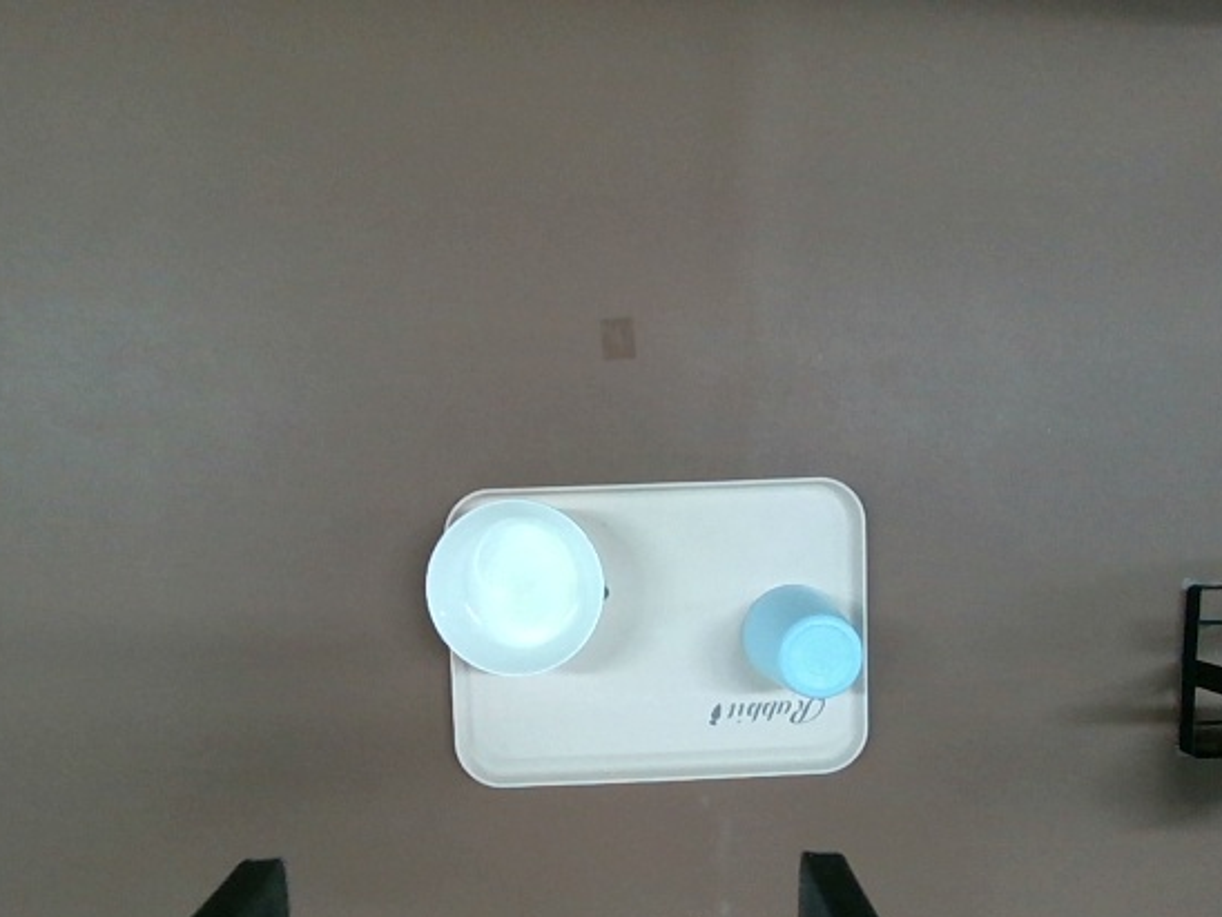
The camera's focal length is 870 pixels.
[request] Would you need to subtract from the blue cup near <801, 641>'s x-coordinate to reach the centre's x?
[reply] Yes.
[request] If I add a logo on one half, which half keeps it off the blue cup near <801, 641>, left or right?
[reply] Left.
